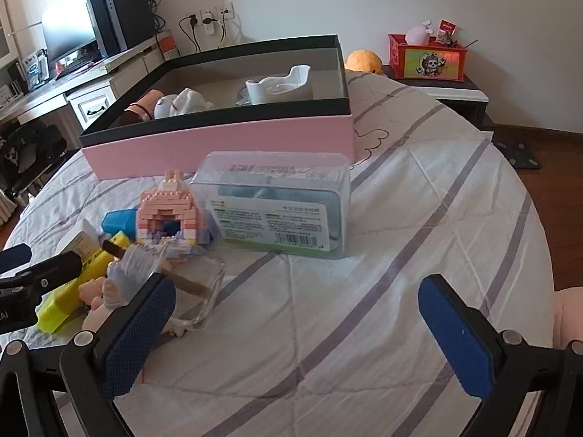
<question>What depth would a depth sensor at the camera report for the box near (277, 202)? Round it.</question>
<answer>about 0.15 m</answer>
<question>How wide is the box near (277, 202) where the fingers would close on it? Round it.</question>
<answer>about 0.06 m</answer>
<question>What's the distance to the striped cloth near (317, 374) from the camera position? Round it.</question>
<answer>about 0.12 m</answer>
<question>I'm wondering how far the box near (277, 202) is from the striped cloth near (317, 374). Round it.</question>
<answer>about 0.09 m</answer>
